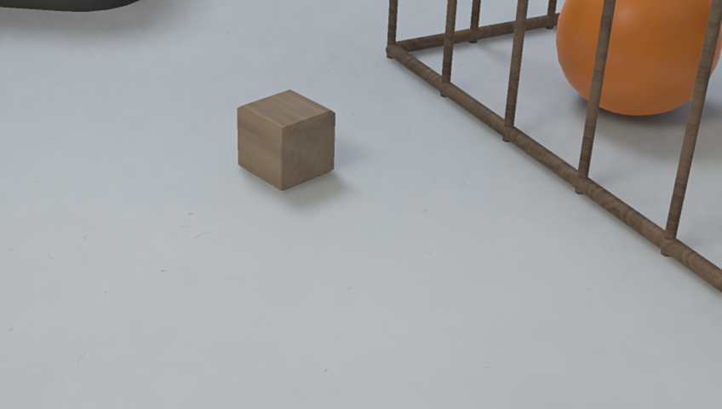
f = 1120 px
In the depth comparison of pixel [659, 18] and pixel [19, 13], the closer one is pixel [659, 18].
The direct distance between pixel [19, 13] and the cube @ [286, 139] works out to 23 cm.
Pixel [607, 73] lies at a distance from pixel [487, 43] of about 11 cm.
